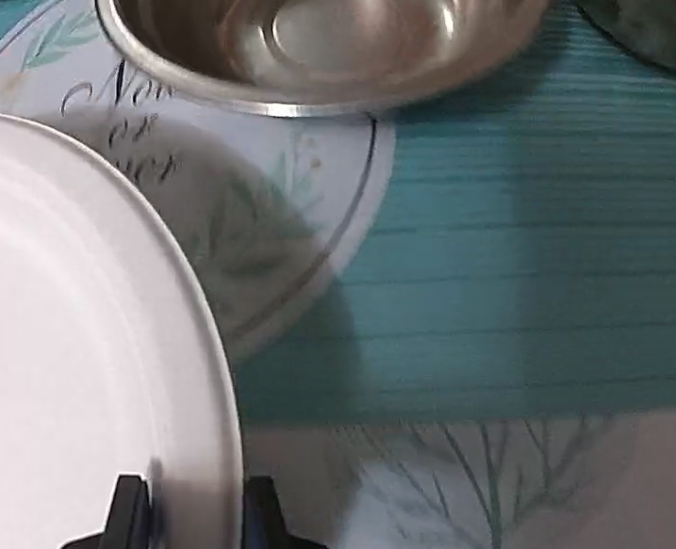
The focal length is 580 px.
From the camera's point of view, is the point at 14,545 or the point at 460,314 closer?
the point at 14,545

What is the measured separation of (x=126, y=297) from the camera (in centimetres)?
12.5

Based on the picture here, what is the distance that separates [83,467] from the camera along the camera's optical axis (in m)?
0.124

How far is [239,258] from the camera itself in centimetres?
18.5

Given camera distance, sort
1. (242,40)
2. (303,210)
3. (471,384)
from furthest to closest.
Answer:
(242,40)
(303,210)
(471,384)

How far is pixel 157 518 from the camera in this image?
0.110 m

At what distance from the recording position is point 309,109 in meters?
0.144

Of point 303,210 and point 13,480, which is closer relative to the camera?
point 13,480

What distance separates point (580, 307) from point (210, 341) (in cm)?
11.6

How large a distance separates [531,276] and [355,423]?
0.071 m

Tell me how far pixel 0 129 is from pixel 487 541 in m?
0.184

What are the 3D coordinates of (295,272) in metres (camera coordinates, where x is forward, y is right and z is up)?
(0.182, -0.013, 0.001)

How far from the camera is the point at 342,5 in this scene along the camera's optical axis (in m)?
0.213

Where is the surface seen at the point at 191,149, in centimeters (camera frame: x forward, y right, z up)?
(20.0, -5.1, 4.6)

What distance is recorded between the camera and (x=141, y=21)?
0.556 ft

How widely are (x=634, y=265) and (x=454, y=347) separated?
6.9 centimetres

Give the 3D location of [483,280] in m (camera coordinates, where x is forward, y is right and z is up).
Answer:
(0.176, 0.046, -0.001)

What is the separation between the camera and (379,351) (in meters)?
0.172

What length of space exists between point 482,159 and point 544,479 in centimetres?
10.3

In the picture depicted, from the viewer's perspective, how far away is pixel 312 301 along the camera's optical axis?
17.9cm

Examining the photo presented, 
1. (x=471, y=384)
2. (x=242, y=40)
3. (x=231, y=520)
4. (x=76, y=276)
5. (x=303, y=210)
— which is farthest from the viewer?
(x=242, y=40)

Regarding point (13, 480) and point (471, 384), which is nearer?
point (13, 480)

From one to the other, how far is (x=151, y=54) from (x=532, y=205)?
127 mm
